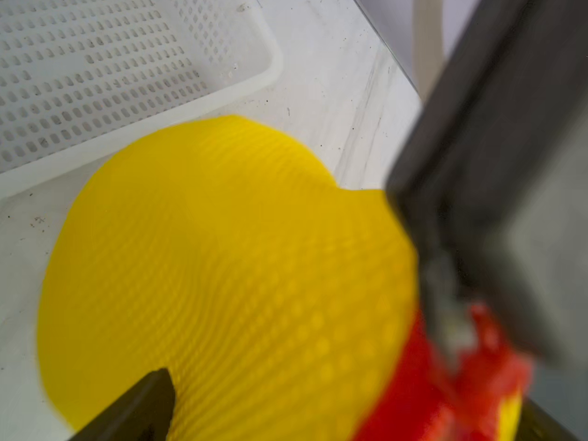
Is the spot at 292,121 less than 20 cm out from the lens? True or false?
false

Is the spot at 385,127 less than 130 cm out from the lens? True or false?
true

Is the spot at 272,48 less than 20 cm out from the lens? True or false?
false

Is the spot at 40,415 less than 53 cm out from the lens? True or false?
true

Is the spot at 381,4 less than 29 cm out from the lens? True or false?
false

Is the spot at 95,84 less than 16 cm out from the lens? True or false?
false

